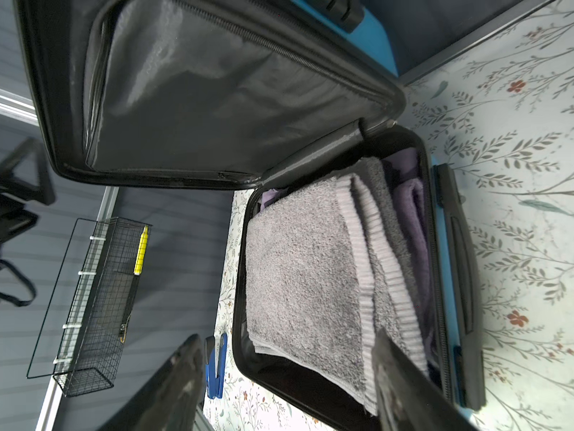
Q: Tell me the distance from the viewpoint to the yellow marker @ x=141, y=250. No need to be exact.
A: The camera sees the yellow marker @ x=141, y=250 at a depth of 64 cm.
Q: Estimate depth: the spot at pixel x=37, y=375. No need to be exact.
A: The spot at pixel x=37, y=375 sits 59 cm from the camera.
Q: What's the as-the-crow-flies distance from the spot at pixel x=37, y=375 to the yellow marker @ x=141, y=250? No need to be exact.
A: The Euclidean distance from the spot at pixel x=37, y=375 to the yellow marker @ x=141, y=250 measures 35 cm.
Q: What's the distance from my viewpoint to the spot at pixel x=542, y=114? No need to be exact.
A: From where the picture was taken, the spot at pixel x=542, y=114 is about 26 cm away.
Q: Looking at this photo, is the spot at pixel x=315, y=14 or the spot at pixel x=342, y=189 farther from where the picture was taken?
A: Of the spot at pixel x=315, y=14 and the spot at pixel x=342, y=189, the one sitting further away is the spot at pixel x=342, y=189.
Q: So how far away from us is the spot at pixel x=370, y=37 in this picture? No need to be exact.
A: Seen from the camera, the spot at pixel x=370, y=37 lies at a depth of 21 cm.
